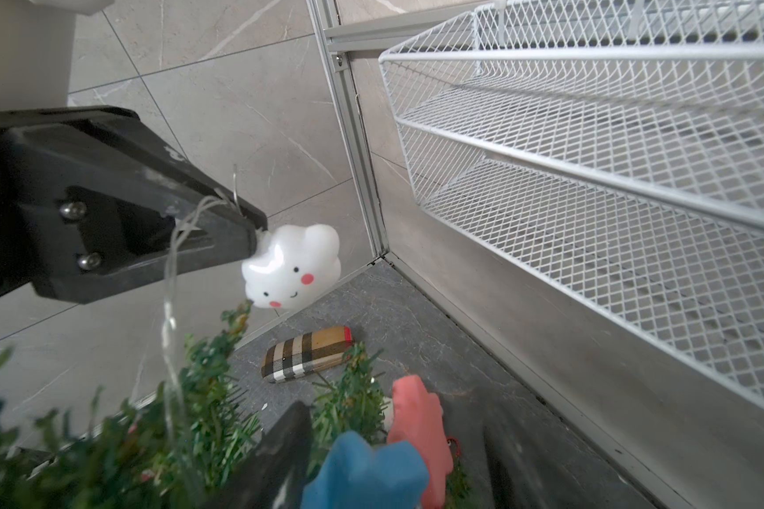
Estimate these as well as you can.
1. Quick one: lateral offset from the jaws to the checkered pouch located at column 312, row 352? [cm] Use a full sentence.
The lateral shift required before the jaws line up with the checkered pouch located at column 312, row 352 is 15.0 cm left.
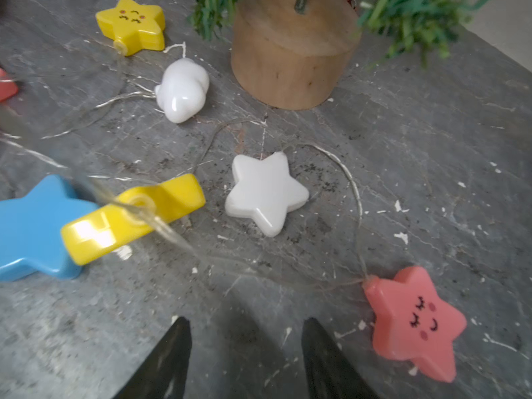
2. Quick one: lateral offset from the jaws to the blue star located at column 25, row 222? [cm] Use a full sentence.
The lateral shift required before the jaws line up with the blue star located at column 25, row 222 is 12.2 cm left.
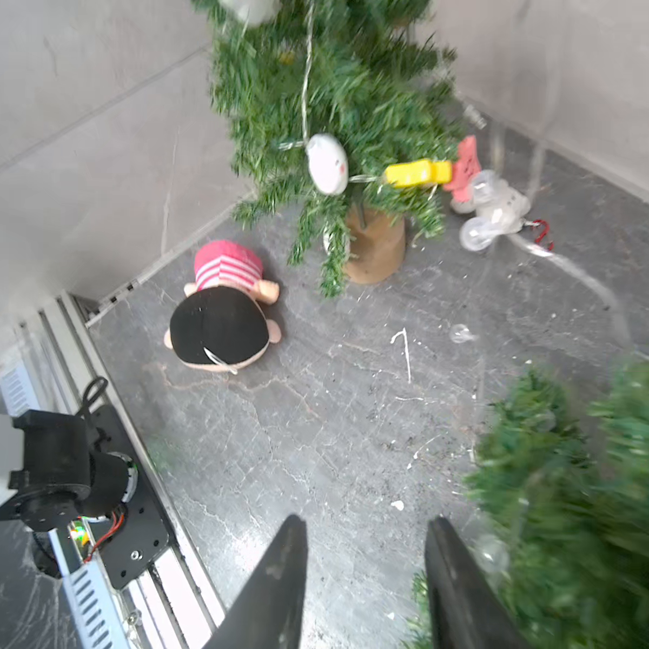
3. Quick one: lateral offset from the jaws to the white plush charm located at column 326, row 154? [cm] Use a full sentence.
The lateral shift required before the jaws line up with the white plush charm located at column 326, row 154 is 3.8 cm left.
